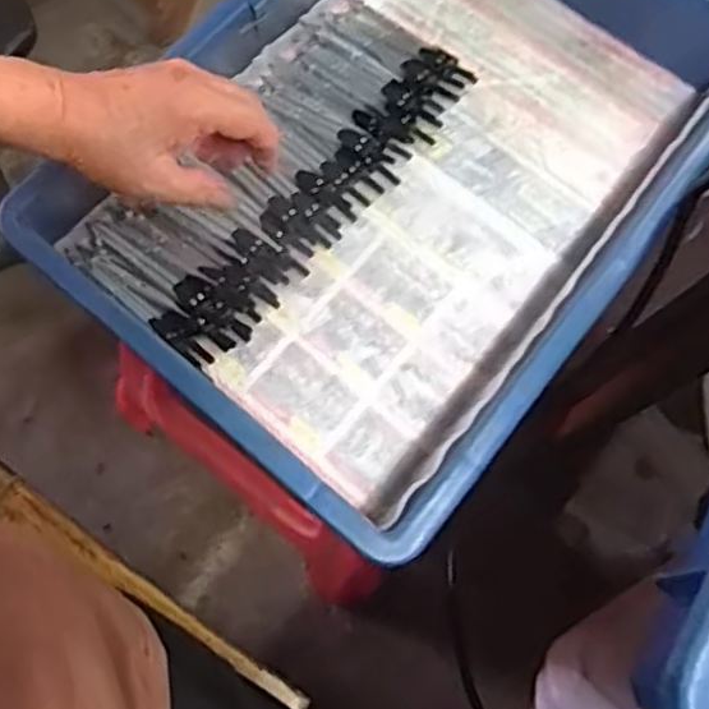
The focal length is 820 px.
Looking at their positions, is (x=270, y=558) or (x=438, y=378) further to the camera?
(x=270, y=558)

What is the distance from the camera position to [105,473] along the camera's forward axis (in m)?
0.931

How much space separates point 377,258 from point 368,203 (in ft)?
0.128

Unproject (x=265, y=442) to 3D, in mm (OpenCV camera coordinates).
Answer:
(-45, 44, 419)

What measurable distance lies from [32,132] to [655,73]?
1.452ft

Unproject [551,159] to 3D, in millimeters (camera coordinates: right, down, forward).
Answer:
(135, -135, 565)

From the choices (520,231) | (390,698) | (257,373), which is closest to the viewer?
(257,373)

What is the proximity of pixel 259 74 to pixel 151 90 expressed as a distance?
7.21 inches

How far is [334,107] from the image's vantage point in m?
0.548

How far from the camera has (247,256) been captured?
496 mm

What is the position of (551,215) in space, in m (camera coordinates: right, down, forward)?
(0.130, -0.093, 0.550)

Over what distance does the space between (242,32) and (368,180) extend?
0.417ft

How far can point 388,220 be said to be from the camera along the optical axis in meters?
0.535

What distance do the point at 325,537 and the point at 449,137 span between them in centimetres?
39.3

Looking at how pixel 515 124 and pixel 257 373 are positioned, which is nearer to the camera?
pixel 257 373

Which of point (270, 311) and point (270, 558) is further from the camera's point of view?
point (270, 558)

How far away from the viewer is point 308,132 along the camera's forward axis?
538 mm

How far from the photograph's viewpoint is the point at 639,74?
1.928ft

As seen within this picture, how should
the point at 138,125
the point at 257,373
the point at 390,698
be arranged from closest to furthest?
the point at 138,125
the point at 257,373
the point at 390,698

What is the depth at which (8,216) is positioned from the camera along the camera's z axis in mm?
422

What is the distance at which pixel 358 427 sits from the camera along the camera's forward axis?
495mm

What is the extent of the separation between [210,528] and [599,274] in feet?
1.912

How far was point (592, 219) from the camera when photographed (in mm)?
548
